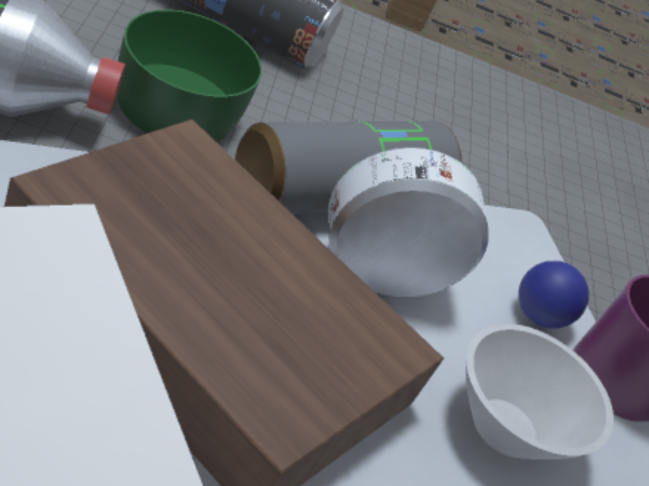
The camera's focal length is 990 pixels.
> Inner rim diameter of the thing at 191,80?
83 mm
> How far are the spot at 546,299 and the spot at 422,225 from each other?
98 mm
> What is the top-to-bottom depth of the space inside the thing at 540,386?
34 mm
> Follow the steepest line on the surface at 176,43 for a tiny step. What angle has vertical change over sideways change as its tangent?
84 degrees
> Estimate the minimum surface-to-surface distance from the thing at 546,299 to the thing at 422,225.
44 mm
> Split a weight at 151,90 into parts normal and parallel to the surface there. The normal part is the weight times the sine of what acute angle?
2 degrees
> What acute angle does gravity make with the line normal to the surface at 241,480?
90 degrees
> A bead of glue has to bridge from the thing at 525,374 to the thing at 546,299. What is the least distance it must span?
40 mm
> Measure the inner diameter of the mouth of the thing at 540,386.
73 mm
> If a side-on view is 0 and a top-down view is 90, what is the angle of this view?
39 degrees
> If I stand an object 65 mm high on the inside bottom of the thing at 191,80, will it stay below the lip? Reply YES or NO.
NO
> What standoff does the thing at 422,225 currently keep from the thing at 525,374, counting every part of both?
36 mm
